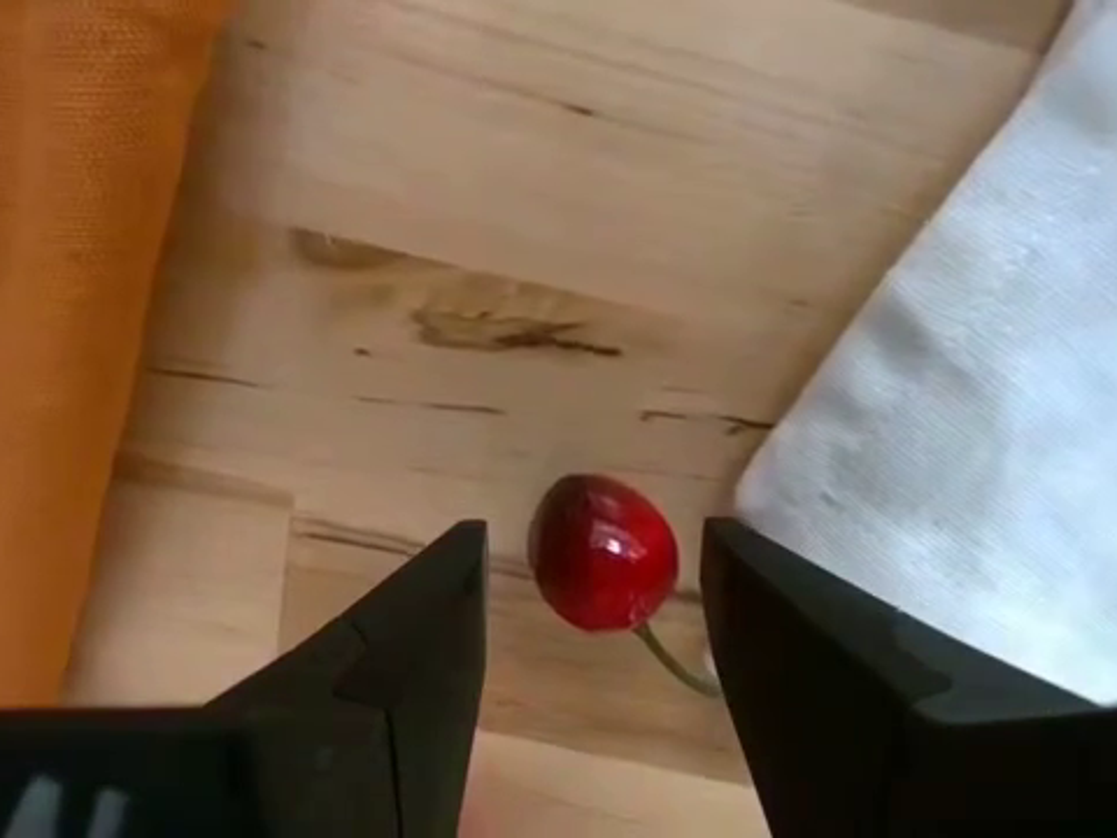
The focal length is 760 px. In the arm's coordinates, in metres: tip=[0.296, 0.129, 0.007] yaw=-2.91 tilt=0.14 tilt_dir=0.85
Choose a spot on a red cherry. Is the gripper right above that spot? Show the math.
Red cherry: at (603, 552)
Spot straight below the gripper: (608, 532)
Gap right in the picture ≈ -0.001 m
Gap up in the picture ≈ -0.003 m
Picture right, in the arm's axes = (cos(yaw), sin(yaw)) = (cos(-2.91), sin(-2.91)) = (-0.973, -0.230)
Picture up, in the arm's axes = (-sin(yaw), cos(yaw)) = (0.230, -0.973)
Move = gap right × picture right + gap up × picture up = -0.001 × (-0.973, -0.230) + (-0.003) × (0.230, -0.973) = (0.000, 0.003) m
Target = tip + move = (0.296, 0.129) + (0.000, 0.003) = (0.296, 0.132) m
Length of the move = √(0.000² + 0.003²) = 0.003 m
Lined up (within 0.02 m)? 0.003 < 0.02, so yes
